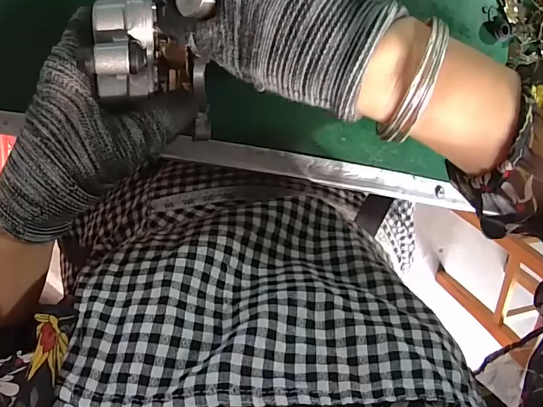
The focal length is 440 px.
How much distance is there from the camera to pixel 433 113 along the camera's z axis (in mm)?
165

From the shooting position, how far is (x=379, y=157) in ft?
1.089

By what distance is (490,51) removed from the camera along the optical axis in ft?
1.075

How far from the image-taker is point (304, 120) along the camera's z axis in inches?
12.44

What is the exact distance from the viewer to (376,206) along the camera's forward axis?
1.270 ft

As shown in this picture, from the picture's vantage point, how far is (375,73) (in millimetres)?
162

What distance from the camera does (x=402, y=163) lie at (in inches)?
13.24

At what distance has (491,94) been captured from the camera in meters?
0.163

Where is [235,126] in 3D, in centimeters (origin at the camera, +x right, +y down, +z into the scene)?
(-2.5, -5.3, 30.5)

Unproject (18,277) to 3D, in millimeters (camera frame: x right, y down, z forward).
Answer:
(-141, 45, 219)

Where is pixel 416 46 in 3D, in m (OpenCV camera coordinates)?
(0.062, -0.059, 0.163)

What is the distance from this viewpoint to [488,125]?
0.166 metres
